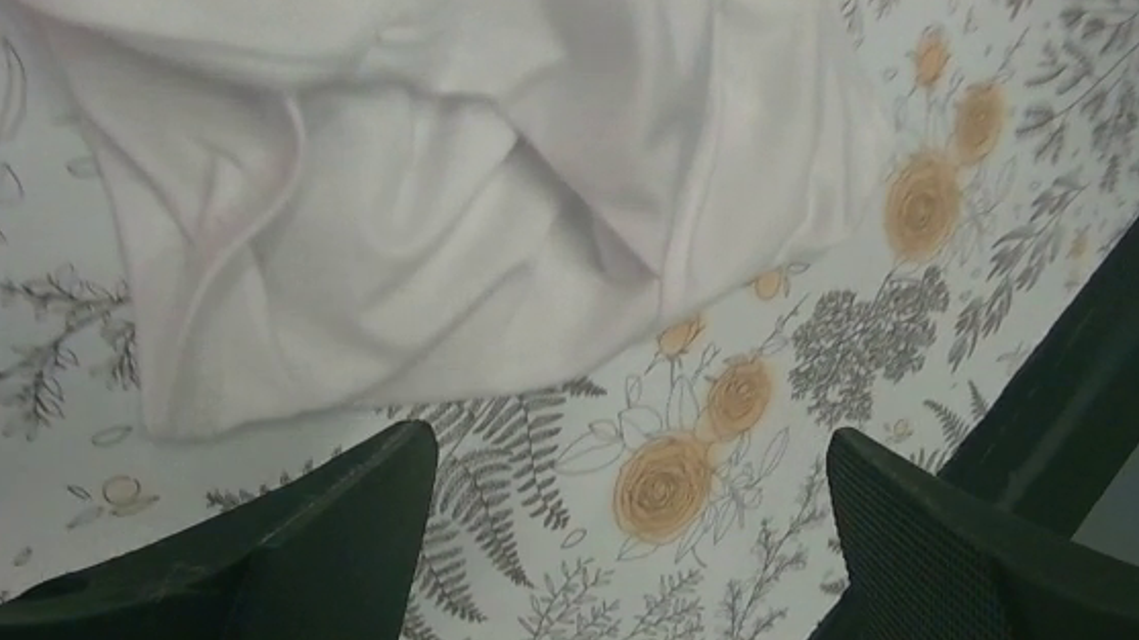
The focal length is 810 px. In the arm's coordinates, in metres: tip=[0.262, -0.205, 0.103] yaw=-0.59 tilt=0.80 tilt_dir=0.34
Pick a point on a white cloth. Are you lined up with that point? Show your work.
White cloth: at (446, 117)
Going straight down, the gripper lands at: (458, 335)
Error right in the picture ≈ 0.000 m
Error up in the picture ≈ 0.059 m
Picture right, in the arm's axes = (cos(yaw), sin(yaw)) = (cos(-0.59), sin(-0.59)) = (0.831, -0.556)
Picture up, in the arm's axes = (-sin(yaw), cos(yaw)) = (0.556, 0.831)
Move = error right × picture right + error up × picture up = 0.000 × (0.831, -0.556) + 0.059 × (0.556, 0.831) = (0.033, 0.049) m
Goal = tip + move = (0.262, -0.205) + (0.033, 0.049) = (0.295, -0.156) m
Distance to move = √(0.033² + 0.049²) = 0.059 m
Lined up (within 0.02 m)? 0.059 ≥ 0.02, so no
